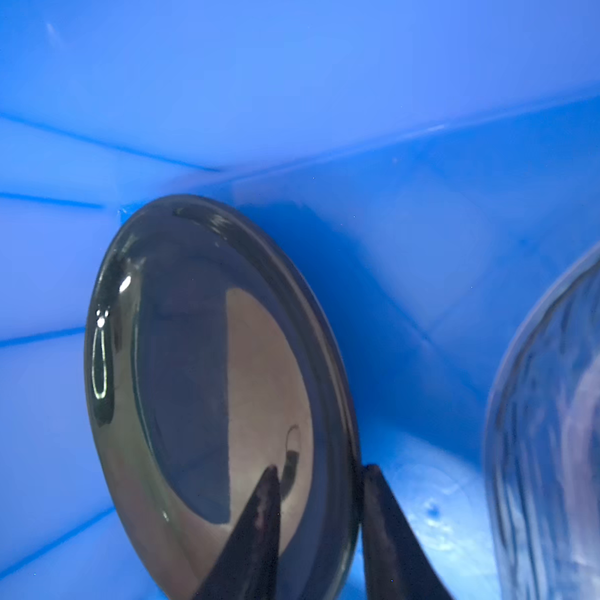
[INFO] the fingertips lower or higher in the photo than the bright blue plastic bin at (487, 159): lower
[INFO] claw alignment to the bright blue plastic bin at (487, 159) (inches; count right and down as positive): (1.8, -3.0)
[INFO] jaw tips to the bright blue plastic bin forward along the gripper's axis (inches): 1.2
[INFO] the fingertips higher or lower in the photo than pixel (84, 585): higher
